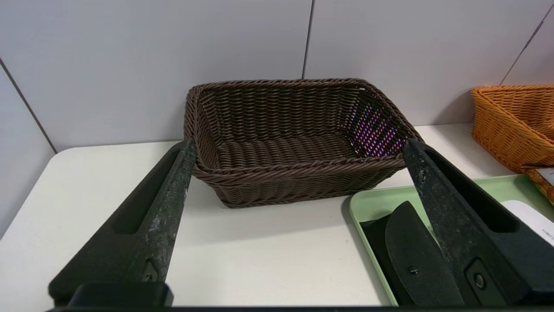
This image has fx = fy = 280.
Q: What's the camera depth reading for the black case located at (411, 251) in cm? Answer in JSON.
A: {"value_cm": 30.8}
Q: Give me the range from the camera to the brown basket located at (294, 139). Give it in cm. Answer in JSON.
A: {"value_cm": 48.7}
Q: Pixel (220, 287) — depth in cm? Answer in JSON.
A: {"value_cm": 30.2}
